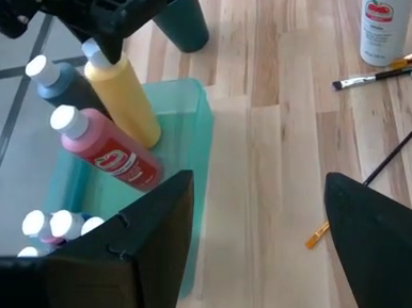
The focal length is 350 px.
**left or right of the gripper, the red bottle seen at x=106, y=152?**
Left.

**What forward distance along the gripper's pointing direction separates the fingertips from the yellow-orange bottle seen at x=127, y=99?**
About 293 mm.

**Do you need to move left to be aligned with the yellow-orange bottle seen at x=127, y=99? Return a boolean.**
True

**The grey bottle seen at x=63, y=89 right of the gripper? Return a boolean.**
False

